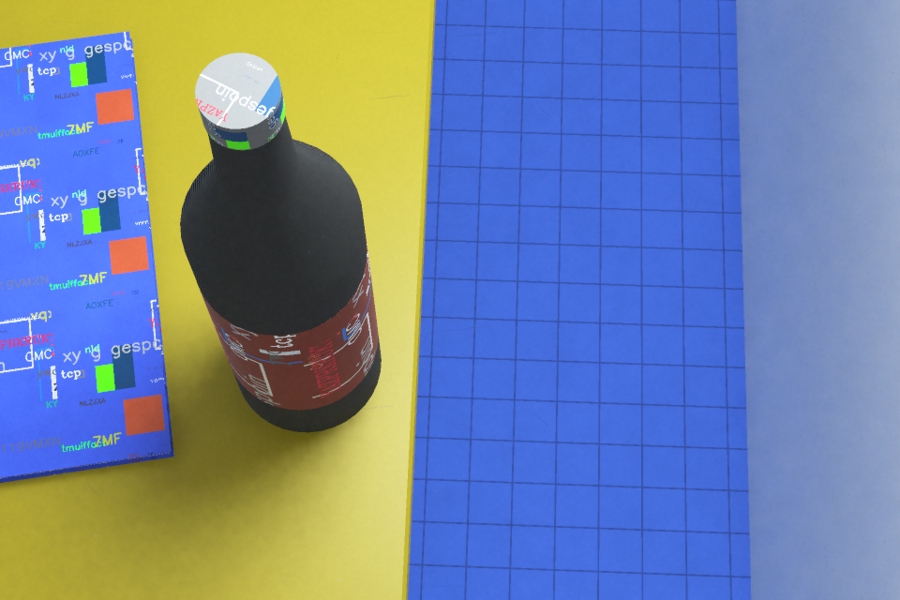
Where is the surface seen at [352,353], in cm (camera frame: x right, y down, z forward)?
(-4.6, 2.5, 77.4)

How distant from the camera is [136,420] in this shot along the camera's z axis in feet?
2.771

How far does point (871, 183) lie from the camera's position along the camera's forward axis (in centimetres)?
129.2

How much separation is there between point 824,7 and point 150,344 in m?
0.853

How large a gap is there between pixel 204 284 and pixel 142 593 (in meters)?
0.210

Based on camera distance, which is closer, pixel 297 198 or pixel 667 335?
pixel 297 198

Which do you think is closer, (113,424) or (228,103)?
(228,103)

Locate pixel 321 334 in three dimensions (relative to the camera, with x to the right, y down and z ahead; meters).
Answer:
(-0.056, 0.015, 0.723)

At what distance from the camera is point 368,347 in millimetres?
797

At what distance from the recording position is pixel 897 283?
47.28 inches

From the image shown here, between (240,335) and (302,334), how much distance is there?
0.029 meters

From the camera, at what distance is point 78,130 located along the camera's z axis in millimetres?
902

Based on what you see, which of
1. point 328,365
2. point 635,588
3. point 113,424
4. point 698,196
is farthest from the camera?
point 698,196

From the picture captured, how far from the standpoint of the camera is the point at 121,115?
0.905 meters

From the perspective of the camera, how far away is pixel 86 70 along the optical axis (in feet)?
3.002

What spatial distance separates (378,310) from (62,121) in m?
0.203

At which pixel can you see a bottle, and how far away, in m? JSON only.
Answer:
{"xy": [280, 255], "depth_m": 0.658}

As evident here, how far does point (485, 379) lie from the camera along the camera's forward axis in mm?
1857
